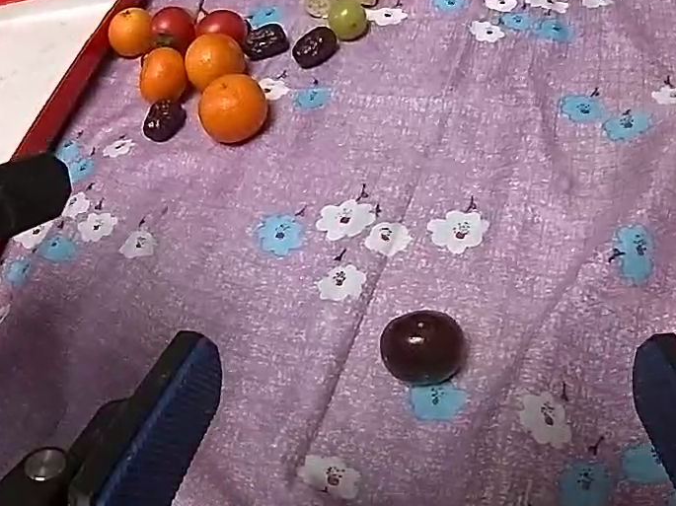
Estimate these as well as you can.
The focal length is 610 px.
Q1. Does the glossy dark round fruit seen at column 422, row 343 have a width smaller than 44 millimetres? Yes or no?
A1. yes

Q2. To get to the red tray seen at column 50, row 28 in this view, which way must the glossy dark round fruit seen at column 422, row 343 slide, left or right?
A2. left

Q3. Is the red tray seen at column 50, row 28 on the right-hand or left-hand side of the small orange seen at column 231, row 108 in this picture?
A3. left

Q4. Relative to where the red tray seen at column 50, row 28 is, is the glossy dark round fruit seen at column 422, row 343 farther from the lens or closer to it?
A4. closer

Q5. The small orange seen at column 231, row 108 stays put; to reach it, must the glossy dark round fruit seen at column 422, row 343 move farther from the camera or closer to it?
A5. farther

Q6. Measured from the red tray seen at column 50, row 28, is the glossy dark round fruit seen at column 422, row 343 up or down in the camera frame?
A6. down

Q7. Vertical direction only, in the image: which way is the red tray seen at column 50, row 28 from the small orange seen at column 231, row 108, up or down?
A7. up

